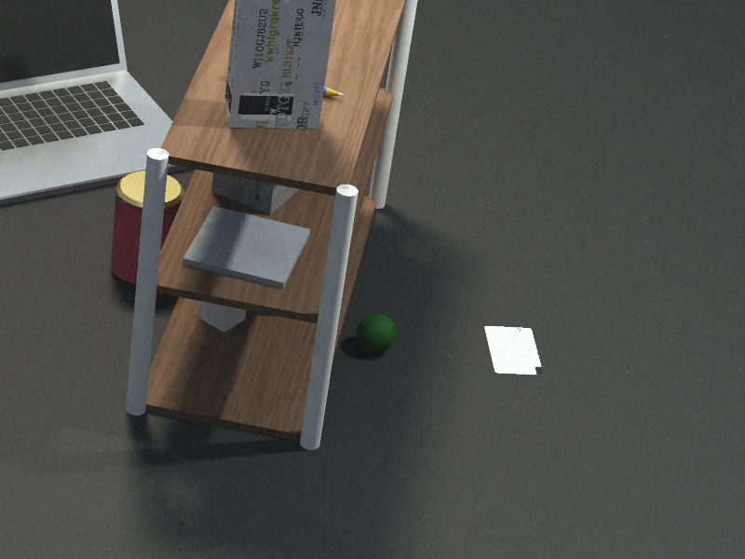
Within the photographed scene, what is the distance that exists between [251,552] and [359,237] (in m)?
0.56

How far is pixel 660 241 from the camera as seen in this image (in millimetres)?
2534

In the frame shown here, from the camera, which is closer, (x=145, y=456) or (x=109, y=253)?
(x=145, y=456)

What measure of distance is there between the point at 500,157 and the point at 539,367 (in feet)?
1.44

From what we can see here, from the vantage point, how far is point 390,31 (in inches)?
87.77

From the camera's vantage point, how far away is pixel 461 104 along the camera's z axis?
274.6 cm

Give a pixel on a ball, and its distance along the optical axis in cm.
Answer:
(376, 334), 224.3 cm

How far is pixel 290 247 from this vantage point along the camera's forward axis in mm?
2121

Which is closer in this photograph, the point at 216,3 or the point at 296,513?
the point at 296,513

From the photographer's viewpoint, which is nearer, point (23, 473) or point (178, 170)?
point (23, 473)

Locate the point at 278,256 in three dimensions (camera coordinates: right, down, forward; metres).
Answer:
(-0.094, -0.023, 2.104)

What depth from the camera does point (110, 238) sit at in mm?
2384

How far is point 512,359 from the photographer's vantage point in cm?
229.4

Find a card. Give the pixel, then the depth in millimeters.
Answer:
[513, 350], 2307 millimeters

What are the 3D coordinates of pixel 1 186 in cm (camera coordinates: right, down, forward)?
(-42.9, -10.7, 242.0)

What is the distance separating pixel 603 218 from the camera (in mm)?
2561

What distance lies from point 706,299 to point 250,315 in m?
0.55

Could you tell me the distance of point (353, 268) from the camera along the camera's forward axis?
7.819 feet

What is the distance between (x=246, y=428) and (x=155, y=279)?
0.640 ft
